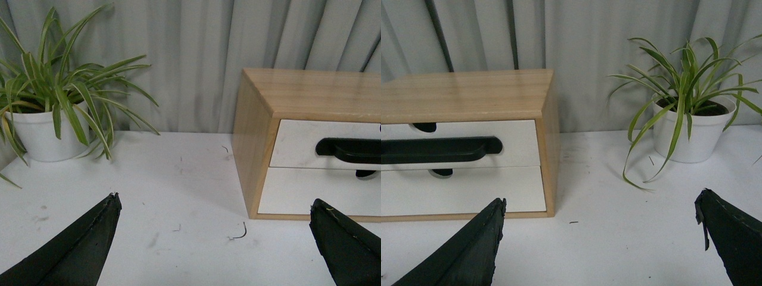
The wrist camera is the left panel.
Prompt: my fingertips and the handle seen at (x=351, y=149): how far apart? In centimetres, please. Answer in JSON.
Response: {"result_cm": 31.4}

